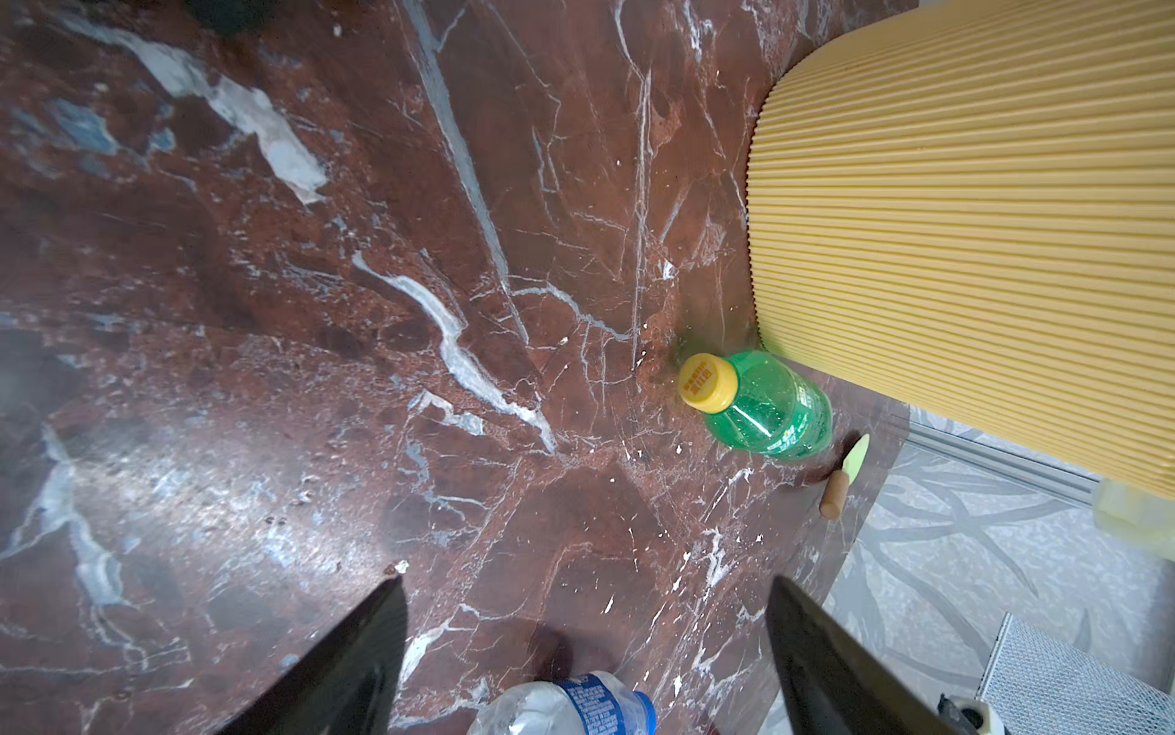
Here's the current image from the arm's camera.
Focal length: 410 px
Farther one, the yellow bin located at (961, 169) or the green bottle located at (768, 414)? green bottle
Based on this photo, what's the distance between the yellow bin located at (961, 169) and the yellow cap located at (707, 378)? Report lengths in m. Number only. 0.140
